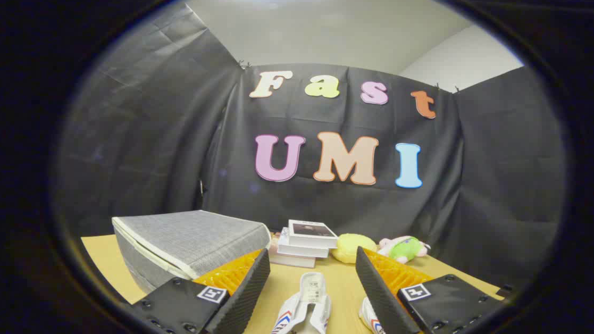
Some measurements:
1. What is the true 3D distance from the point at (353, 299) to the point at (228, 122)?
49.2 inches
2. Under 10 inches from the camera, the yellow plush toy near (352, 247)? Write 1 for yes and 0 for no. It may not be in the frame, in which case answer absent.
0
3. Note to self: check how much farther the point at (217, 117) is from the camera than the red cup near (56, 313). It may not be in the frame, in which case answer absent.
absent
